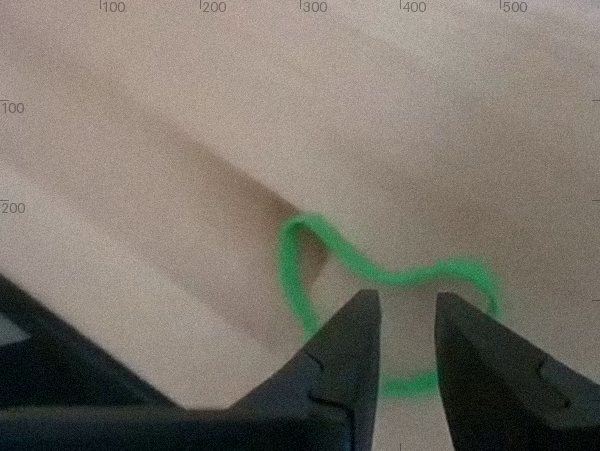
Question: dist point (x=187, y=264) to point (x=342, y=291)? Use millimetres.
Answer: ~53 mm.

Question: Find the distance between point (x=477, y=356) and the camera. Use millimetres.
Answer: ~74 mm.

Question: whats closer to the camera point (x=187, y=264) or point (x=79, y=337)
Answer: Point (x=187, y=264).

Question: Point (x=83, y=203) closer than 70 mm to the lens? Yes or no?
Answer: No.

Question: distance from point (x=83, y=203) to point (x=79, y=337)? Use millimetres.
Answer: ~56 mm.

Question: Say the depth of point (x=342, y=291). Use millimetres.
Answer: ~140 mm.

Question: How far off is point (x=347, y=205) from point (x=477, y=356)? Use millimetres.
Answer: ~65 mm.

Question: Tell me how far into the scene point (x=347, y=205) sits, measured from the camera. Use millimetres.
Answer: ~131 mm.

